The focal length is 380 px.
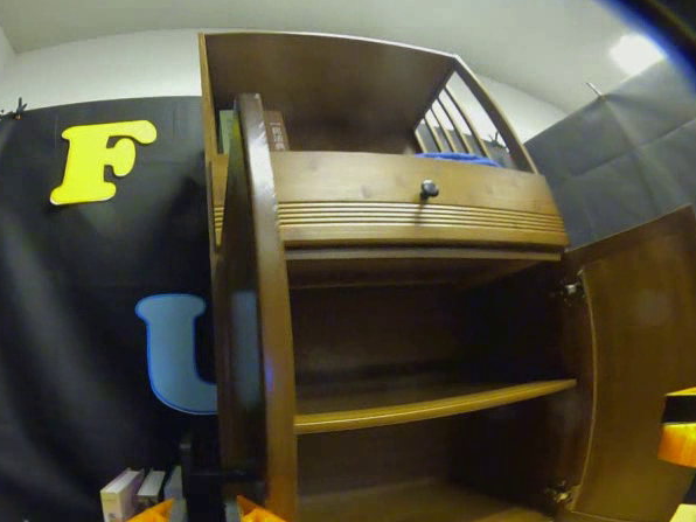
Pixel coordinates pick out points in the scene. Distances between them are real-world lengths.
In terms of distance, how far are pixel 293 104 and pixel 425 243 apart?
616 millimetres

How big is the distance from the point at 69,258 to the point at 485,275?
0.930 metres

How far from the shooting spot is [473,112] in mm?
895

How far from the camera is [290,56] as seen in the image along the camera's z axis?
72.8 centimetres

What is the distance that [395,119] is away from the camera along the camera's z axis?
3.353ft

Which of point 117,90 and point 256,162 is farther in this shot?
point 117,90

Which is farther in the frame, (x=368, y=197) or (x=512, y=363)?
(x=512, y=363)

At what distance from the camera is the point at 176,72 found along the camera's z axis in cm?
117.3

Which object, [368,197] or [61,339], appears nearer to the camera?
[368,197]

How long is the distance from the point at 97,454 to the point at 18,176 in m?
0.893

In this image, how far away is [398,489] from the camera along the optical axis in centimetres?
73.7

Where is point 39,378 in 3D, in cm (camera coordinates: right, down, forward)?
(-67.8, 29.1, 58.3)

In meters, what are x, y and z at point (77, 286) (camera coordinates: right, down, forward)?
(-0.620, 0.050, 0.700)

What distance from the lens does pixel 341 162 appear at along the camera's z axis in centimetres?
51.2

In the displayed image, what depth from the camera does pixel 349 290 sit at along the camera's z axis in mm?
828

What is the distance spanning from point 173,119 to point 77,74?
62.9 centimetres

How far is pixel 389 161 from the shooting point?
535 millimetres
